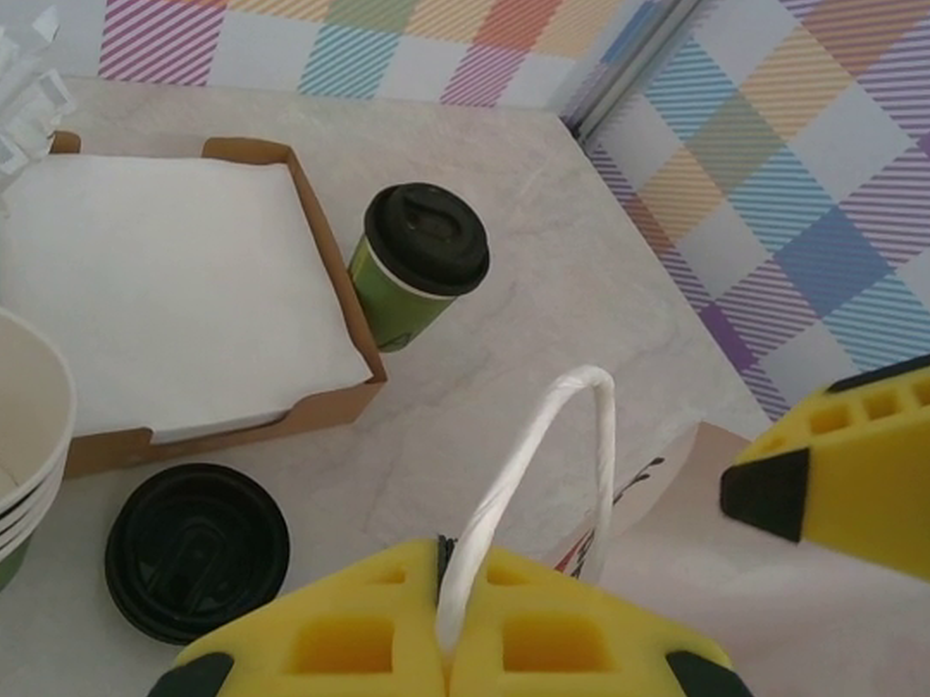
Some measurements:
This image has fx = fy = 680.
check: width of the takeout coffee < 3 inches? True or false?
False.

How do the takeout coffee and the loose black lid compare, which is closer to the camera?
the loose black lid

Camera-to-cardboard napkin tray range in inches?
It's about 17.4 inches away.

